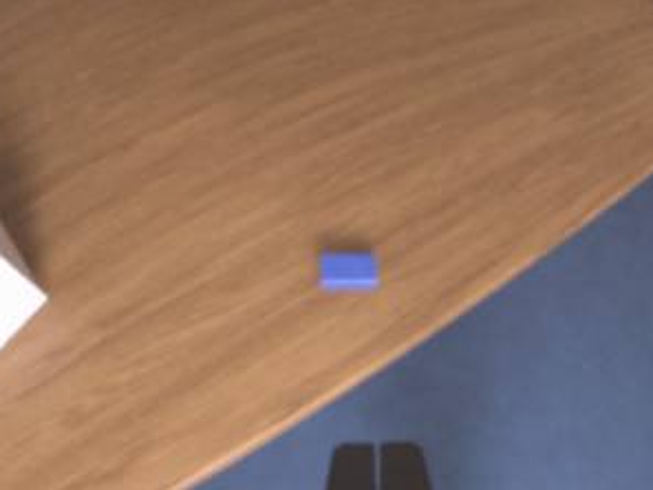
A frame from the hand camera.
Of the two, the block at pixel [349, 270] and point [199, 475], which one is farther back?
block at pixel [349, 270]
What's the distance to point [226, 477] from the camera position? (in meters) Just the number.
0.952
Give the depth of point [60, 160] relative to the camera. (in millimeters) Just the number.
432
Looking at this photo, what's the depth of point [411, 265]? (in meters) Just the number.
0.373
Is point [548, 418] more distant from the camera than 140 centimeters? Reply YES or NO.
NO
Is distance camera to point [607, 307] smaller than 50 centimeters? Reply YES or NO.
NO
